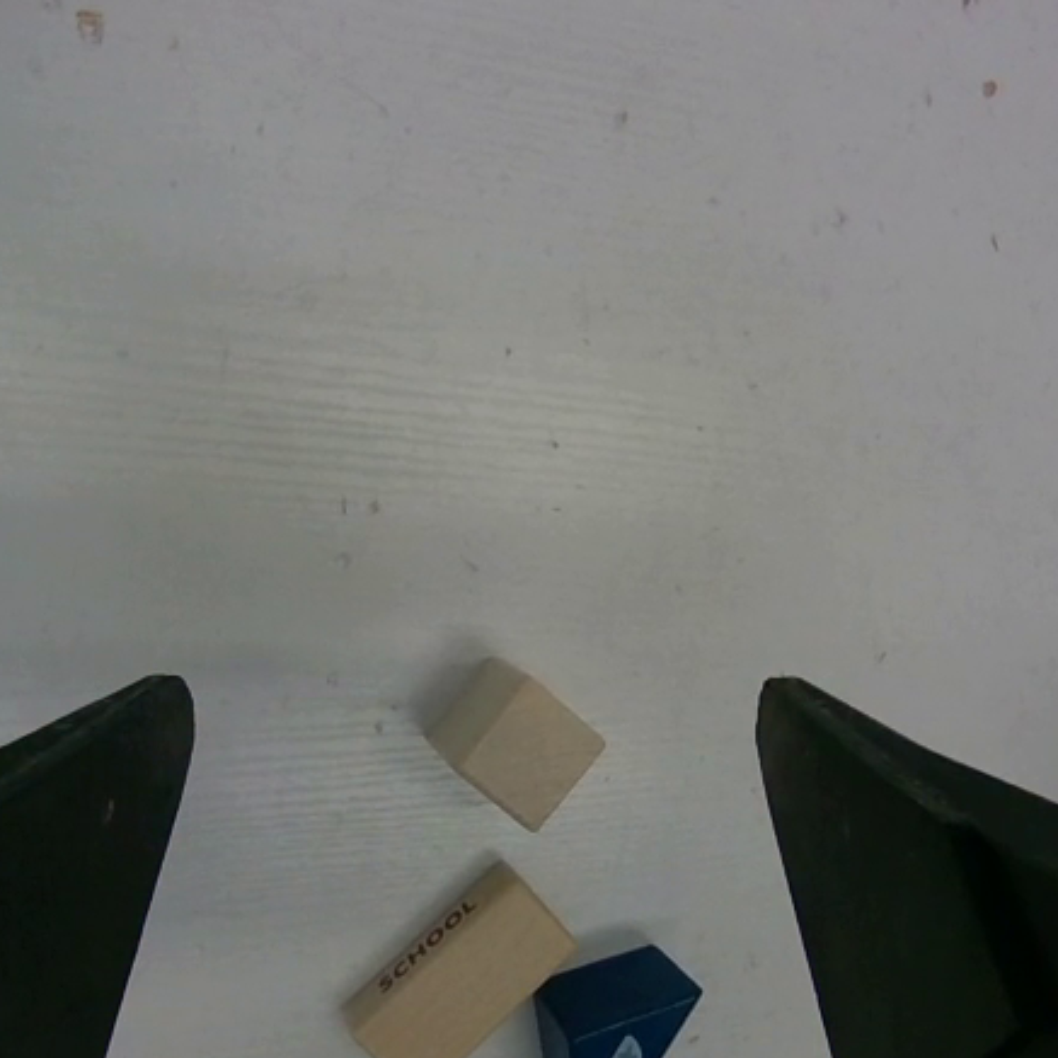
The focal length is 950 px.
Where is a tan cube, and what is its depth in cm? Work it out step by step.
Location: (509, 737)
Endpoints: (461, 698), (570, 786)
Span in the image = √((570 − 461)² + (786 − 698)²) = 140 px
Real span ≈ 3.7 cm
Distance from the camera = focal length × real span ÷ span in the image = 950 × 3.7 ÷ 140 = 25.1 cm
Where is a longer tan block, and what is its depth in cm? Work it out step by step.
Location: (483, 957)
Endpoints: (420, 939), (500, 1023)
Span in the image = √((500 − 420)² + (1023 − 939)²) = 116 px
Real span ≈ 3.2 cm
Distance from the camera = focal length × real span ÷ span in the image = 950 × 3.2 ÷ 116 = 26.2 cm
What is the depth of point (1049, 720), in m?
0.328
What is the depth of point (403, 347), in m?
0.245
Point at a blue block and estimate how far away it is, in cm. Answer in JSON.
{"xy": [611, 1015], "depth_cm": 25.5}
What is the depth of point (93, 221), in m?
0.219
